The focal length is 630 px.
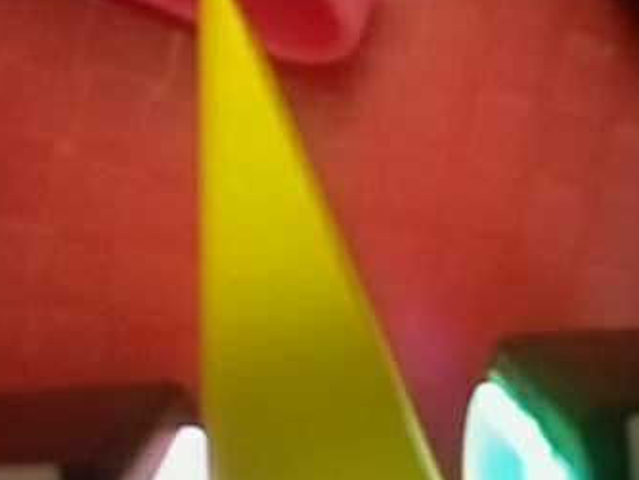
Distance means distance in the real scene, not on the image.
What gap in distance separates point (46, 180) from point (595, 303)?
0.063 meters

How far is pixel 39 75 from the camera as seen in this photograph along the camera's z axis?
0.218 ft

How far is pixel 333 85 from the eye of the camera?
6.8 centimetres

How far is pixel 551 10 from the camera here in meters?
0.069

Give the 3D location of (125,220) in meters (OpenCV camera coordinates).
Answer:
(-0.021, -0.002, 0.068)

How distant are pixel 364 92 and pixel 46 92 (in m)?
0.034

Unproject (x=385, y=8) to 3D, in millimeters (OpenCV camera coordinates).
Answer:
(7, -25, 68)

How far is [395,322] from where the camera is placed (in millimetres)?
71

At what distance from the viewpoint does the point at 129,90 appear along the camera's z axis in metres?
0.067

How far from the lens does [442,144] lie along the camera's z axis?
6.9 centimetres

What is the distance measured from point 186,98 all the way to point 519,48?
0.123 feet

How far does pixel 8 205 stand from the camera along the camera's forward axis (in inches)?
2.66

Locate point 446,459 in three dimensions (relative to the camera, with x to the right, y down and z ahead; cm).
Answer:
(1.4, 2.5, 7.2)

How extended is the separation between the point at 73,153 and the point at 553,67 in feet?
0.177

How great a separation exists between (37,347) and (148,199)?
0.065 ft

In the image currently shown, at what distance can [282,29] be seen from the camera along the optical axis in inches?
2.45

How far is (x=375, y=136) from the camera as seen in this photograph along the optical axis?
0.069 m
